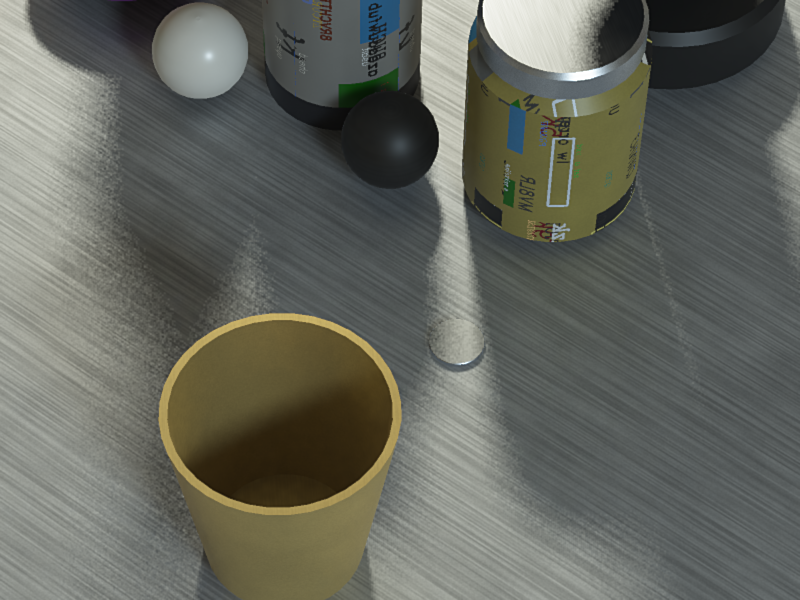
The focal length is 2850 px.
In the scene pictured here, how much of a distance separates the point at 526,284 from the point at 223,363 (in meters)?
0.162

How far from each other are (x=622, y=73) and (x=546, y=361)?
4.70 inches

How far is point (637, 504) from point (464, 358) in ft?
0.301

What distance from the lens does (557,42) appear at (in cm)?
107.3

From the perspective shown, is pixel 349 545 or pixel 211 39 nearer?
pixel 349 545

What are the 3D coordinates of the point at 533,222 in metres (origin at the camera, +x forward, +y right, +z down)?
(1.132, 0.053, -0.031)

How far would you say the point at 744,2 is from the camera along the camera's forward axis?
1.179m

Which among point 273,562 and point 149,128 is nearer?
point 273,562

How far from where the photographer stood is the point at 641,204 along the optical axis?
116.0cm

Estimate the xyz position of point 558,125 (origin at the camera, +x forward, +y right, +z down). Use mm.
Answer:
(1081, 60, -66)

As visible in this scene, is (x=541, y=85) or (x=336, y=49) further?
(x=336, y=49)

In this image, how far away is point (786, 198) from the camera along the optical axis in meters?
1.163

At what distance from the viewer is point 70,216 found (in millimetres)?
1152

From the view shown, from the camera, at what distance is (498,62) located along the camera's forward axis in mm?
1074

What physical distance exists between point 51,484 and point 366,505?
0.473ft

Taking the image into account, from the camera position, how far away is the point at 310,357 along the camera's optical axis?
1029 mm

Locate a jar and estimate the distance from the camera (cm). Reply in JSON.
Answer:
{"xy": [555, 113], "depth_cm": 107.7}

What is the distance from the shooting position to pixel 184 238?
1146mm
